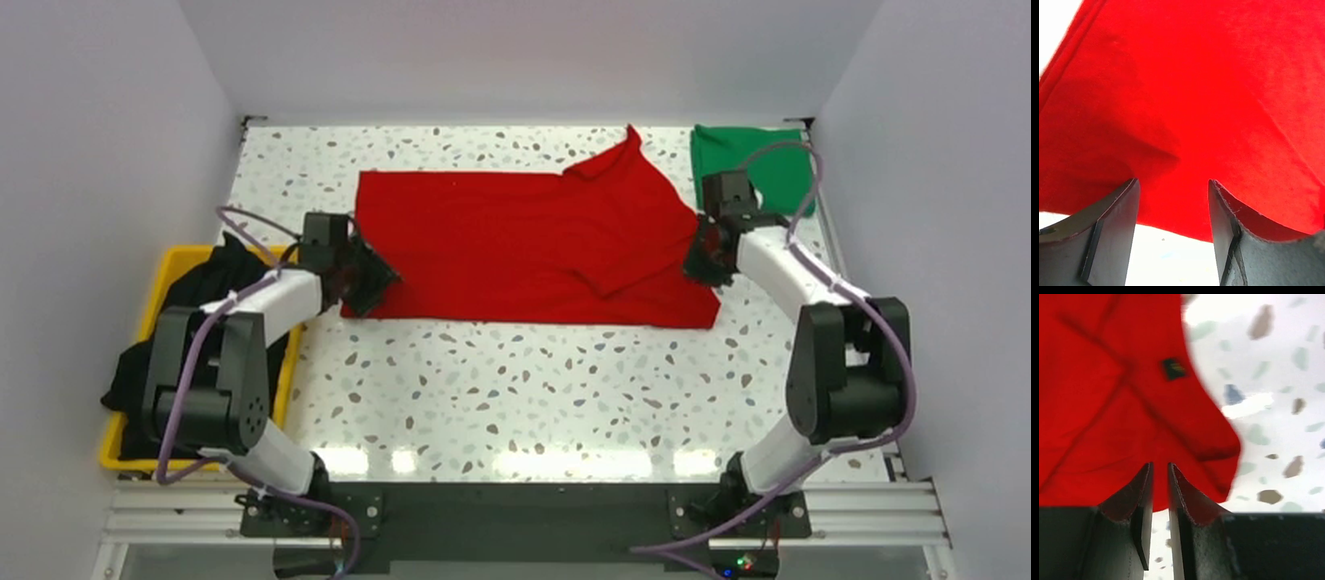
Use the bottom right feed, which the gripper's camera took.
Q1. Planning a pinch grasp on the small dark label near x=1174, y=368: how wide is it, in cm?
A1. Around 1.3 centimeters across.

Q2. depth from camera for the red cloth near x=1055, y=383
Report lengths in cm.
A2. Around 18.6 centimeters.

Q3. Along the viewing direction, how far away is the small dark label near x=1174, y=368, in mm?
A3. 171 millimeters or so.

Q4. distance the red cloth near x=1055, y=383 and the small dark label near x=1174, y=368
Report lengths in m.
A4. Best guess: 0.095 meters.

